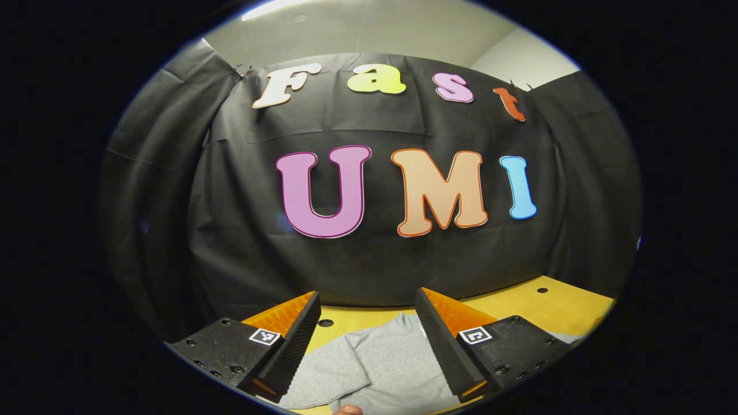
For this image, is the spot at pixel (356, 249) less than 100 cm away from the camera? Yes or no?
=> Yes.
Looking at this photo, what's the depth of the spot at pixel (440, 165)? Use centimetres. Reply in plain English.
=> Depth: 55 cm.
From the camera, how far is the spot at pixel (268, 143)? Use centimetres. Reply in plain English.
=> Roughly 59 cm from the viewpoint.
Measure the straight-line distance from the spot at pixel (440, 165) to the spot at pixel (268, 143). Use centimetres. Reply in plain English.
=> Straight line: 63 cm.
